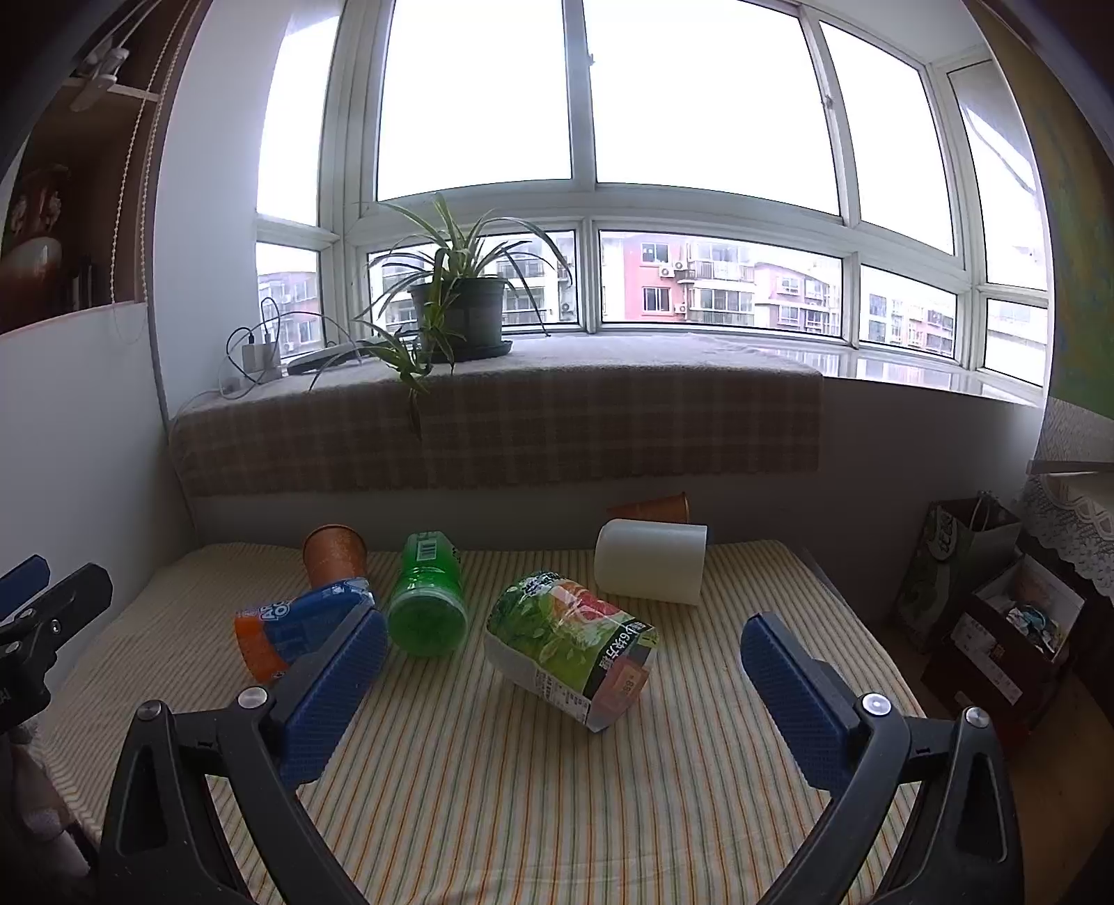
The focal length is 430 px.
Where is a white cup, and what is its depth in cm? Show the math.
Location: (655, 560)
Endpoints: (595, 553), (703, 565)
Apparent span = √((703 − 595)² + (565 − 553)²) = 109 px
Physical span ≈ 9.5 cm
Depth = focal length × physical span / apparent span = 430 × 9.5 / 109 = 37.5 cm
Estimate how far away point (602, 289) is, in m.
1.132
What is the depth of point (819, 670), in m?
0.074
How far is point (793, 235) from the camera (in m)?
1.023
